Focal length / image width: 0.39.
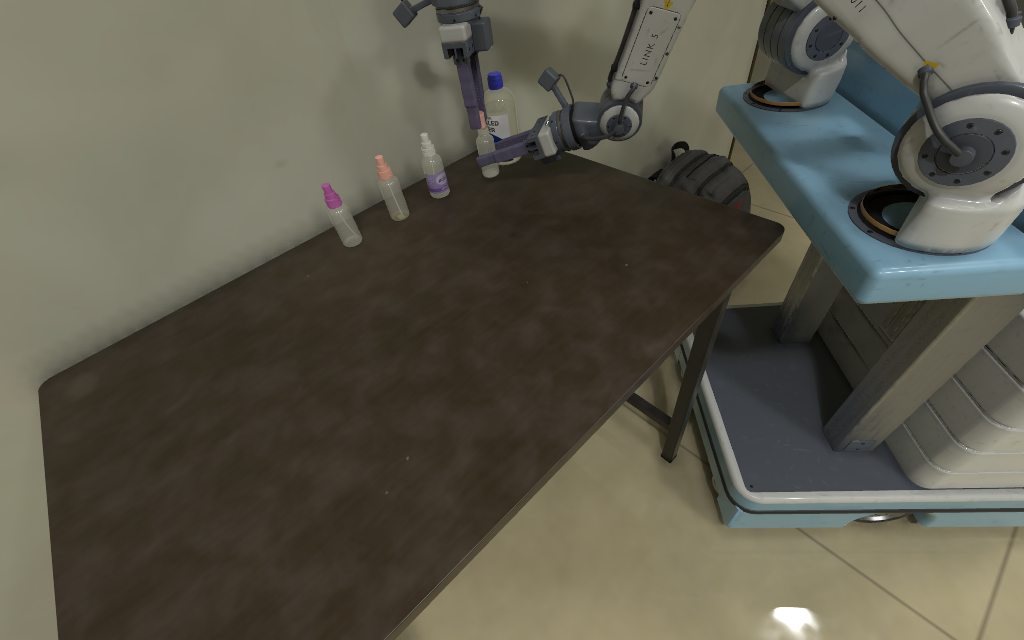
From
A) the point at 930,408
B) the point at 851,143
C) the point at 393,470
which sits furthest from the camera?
the point at 930,408

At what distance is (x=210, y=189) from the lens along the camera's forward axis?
0.635 meters

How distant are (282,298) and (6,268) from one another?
30.5 cm

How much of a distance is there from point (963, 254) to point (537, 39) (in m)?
0.819

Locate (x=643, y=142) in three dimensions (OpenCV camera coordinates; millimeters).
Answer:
(425, -574, 1370)

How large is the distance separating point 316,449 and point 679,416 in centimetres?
80.6

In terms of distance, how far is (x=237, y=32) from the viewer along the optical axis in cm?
57.1

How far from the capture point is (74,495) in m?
0.467

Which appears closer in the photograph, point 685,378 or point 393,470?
point 393,470

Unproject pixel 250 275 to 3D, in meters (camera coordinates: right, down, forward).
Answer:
(-0.438, -0.075, 0.710)

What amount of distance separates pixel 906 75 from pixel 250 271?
2.893 ft

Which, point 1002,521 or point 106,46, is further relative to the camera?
point 1002,521

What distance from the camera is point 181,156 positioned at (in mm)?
593

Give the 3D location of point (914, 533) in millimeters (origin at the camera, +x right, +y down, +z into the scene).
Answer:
(925, 490, 973)

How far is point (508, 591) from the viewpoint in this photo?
999 millimetres

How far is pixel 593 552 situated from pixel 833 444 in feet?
1.924

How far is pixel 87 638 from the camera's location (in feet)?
1.208

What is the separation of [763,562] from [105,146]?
4.627ft

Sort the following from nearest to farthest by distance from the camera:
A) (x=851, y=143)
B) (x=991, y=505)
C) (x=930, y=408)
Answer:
(x=851, y=143)
(x=930, y=408)
(x=991, y=505)

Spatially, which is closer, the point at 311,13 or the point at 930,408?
the point at 311,13

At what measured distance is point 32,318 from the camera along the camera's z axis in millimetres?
568

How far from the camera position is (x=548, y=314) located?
56.0cm

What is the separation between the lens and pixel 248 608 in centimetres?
36.8
